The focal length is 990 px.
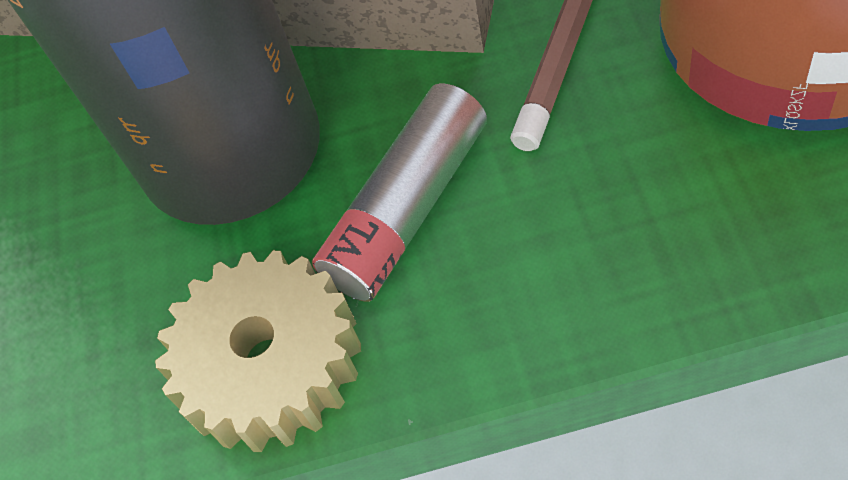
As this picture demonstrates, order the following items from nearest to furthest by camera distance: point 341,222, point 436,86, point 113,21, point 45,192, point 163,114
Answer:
point 113,21
point 163,114
point 341,222
point 436,86
point 45,192

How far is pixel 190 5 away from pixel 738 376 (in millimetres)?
183

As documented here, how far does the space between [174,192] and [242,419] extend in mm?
75

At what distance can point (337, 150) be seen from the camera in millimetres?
326

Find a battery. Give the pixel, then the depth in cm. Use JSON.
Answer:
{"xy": [401, 192], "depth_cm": 28.9}

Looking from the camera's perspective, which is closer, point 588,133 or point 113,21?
point 113,21

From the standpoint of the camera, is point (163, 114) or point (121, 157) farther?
point (121, 157)

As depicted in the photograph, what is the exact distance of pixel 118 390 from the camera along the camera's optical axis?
0.292 m

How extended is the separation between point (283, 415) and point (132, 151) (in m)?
0.087

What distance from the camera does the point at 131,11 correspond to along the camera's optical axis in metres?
0.233

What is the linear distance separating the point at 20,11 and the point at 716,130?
0.661 feet

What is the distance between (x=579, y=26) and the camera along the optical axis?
329mm

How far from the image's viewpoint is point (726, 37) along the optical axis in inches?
10.93

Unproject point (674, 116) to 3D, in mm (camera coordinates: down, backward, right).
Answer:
(-39, -312, 79)

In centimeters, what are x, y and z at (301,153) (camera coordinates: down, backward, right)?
(-2.7, -30.8, -3.8)

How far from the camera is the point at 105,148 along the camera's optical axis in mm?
342

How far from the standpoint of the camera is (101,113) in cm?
26.9

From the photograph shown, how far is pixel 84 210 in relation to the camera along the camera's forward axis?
0.329 m
